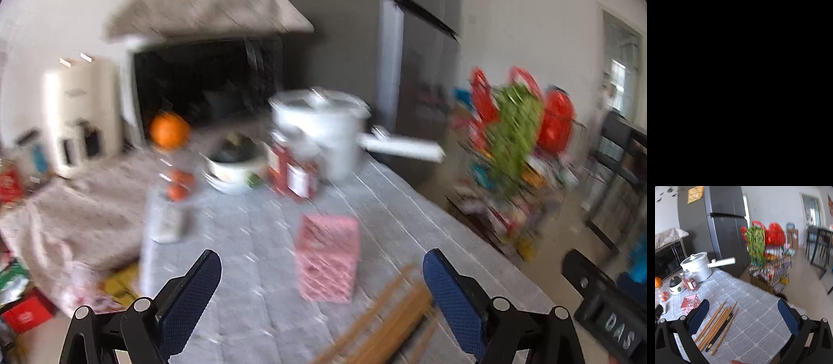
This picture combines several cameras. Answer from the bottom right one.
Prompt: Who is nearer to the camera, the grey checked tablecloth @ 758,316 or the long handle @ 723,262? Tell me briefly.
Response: the grey checked tablecloth

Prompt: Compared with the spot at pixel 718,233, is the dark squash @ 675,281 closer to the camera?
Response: yes

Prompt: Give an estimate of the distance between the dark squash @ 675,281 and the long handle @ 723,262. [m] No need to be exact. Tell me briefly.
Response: Approximately 0.39 metres.

